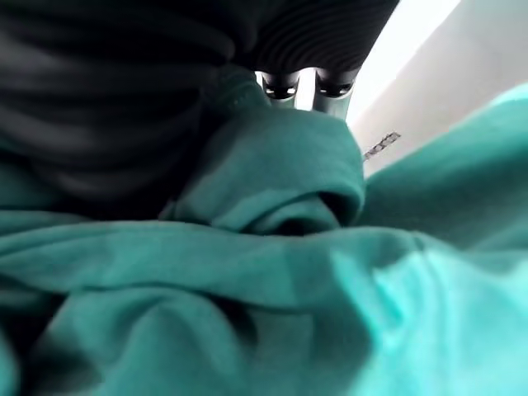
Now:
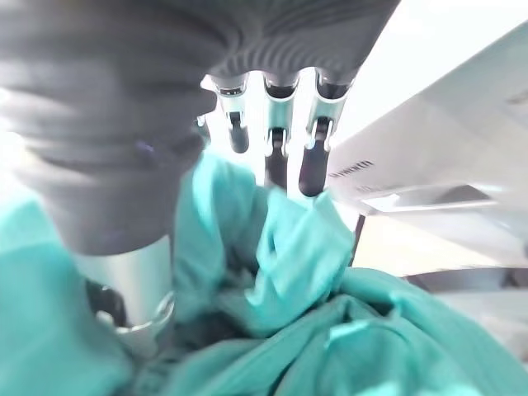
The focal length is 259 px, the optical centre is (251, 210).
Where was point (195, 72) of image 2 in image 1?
on the gripper
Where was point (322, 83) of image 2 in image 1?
on the gripper
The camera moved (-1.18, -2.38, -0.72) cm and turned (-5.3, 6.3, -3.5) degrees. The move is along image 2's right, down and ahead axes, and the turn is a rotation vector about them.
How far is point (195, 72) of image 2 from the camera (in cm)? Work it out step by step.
Same point in image 1: it moves with the camera, so can't triangulate
Depth by eye ~ 5.5 cm
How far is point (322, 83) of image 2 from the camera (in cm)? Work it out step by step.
Same point in image 1: it moves with the camera, so can't triangulate
Depth by eye ~ 10.9 cm
